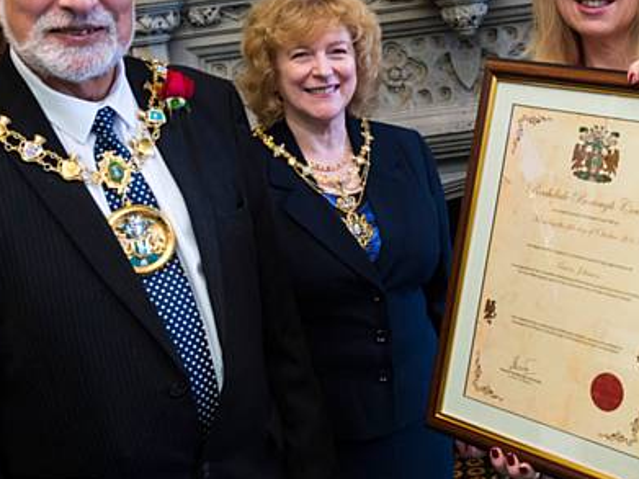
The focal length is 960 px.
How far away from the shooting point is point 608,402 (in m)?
1.28

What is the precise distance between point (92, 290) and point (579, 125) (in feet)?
2.29

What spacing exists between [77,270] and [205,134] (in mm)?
336

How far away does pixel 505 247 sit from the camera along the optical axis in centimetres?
138

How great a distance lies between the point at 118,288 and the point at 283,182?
674 millimetres

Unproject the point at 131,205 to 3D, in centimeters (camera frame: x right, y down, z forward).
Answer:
(-27, -5, 138)

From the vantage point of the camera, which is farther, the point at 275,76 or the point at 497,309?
the point at 275,76

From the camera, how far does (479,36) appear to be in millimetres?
3395

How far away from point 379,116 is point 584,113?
2208mm

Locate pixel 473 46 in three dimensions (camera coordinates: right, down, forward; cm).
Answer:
(55, -69, 339)

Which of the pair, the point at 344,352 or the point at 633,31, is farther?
the point at 344,352

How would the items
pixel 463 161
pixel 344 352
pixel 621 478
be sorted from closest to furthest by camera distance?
pixel 621 478, pixel 344 352, pixel 463 161

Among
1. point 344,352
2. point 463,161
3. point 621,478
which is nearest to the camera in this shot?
point 621,478

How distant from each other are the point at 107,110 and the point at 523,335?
27.1 inches

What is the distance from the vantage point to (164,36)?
3.36 m

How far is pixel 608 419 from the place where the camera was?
1.28 meters

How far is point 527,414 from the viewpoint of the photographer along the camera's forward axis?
1.37 metres

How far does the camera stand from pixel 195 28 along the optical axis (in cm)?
340

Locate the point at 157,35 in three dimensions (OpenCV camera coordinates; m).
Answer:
(-0.56, -0.71, 3.34)

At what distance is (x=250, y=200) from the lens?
158cm

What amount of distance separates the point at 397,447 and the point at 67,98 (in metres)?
0.99

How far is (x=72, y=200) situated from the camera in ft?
4.33
